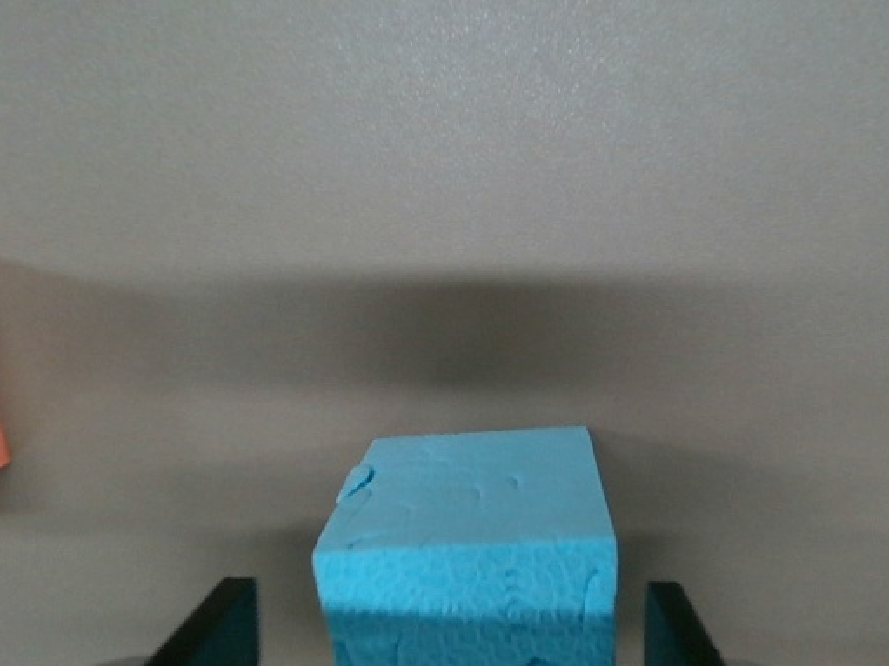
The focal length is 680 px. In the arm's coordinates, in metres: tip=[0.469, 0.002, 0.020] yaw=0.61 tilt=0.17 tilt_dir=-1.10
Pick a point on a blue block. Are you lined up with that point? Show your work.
Blue block: pixel (465, 560)
Going straight down, the gripper lands at: (453, 598)
Gap right in the picture ≈ 0.006 m
Gap up in the picture ≈ 0.029 m
Picture right, in the arm's axes = (cos(yaw), sin(yaw)) = (cos(0.61), sin(0.61)) = (0.820, 0.573)
Picture up, in the arm's axes = (-sin(yaw), cos(yaw)) = (-0.573, 0.820)
Move = gap right · picture right + gap up · picture up = 0.006 · (0.820, 0.573) + 0.029 · (-0.573, 0.820) = (-0.012, 0.027) m
New position = tip + move = (0.469, 0.002) + (-0.012, 0.027) = (0.457, 0.029) m
Distance to move = √((-0.012)² + 0.027²) = 0.030 m
Lined up (within 0.02 m)? 0.030 ≥ 0.02, so no
